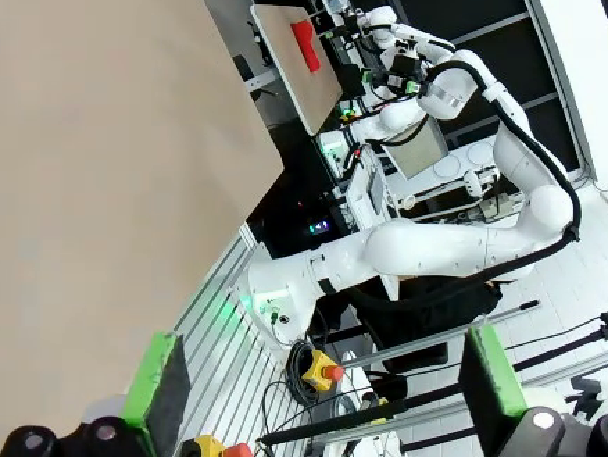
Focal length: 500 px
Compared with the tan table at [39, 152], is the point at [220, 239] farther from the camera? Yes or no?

Yes

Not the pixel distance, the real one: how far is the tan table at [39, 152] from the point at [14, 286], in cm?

About 16.3 cm

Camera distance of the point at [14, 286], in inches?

About 16.5 in

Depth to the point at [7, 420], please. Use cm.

About 35.8 cm

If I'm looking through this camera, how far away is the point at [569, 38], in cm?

About 404.3 cm

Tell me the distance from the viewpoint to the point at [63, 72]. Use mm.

About 574 mm

